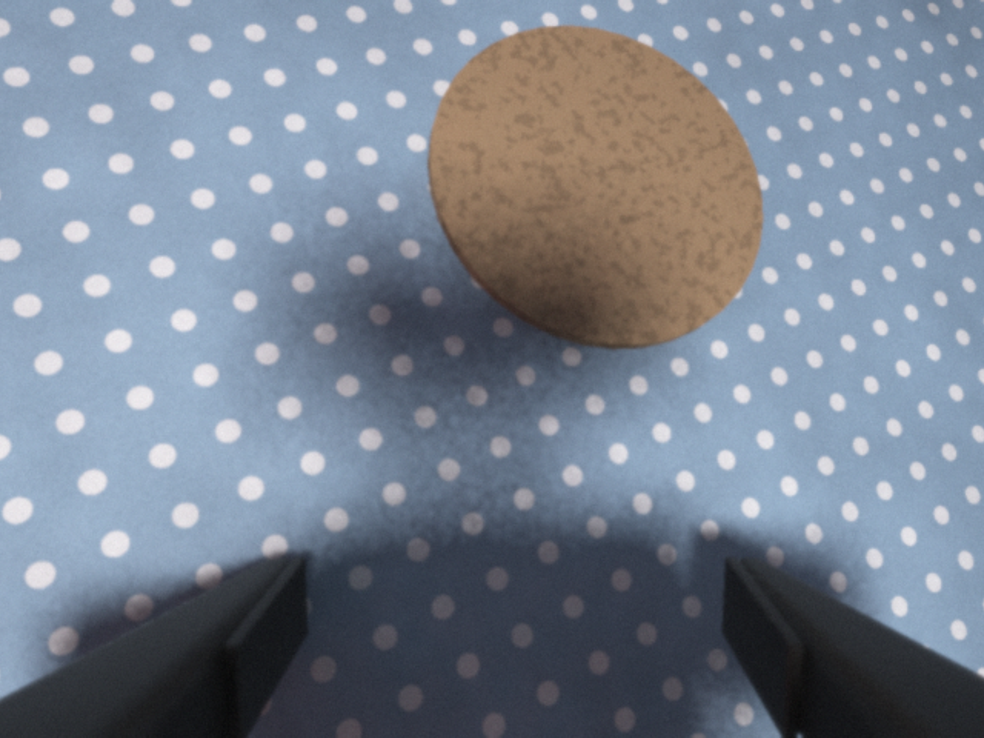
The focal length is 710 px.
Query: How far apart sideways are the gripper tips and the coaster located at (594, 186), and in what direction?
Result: Right by 0.020 m.
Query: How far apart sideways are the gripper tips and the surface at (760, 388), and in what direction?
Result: Right by 0.062 m.
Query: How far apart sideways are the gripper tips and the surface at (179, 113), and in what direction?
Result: Left by 0.076 m.
